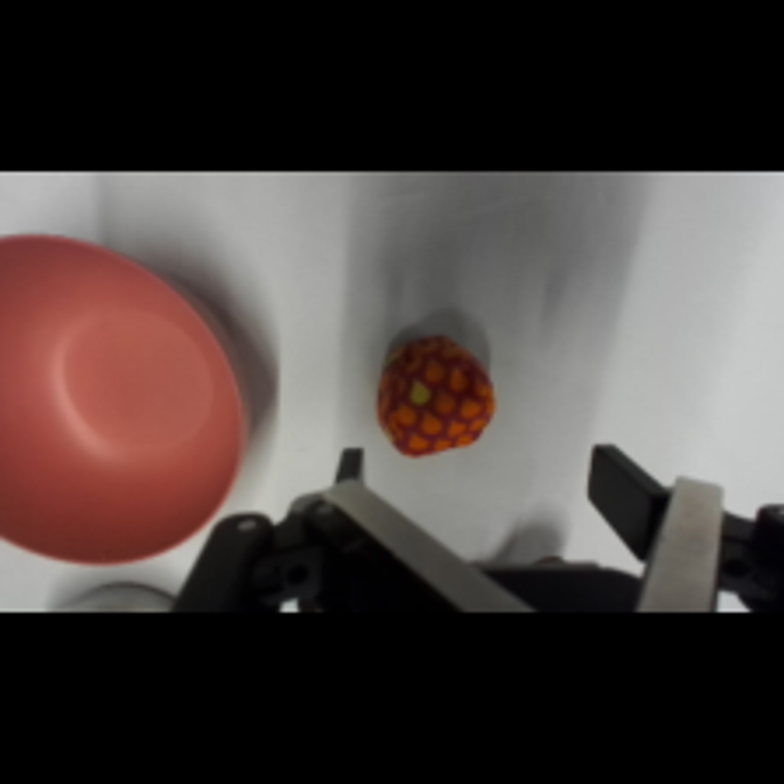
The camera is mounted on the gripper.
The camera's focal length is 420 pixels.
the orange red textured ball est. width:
5.7 cm
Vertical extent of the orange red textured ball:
5.8 cm
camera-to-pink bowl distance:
27.0 cm
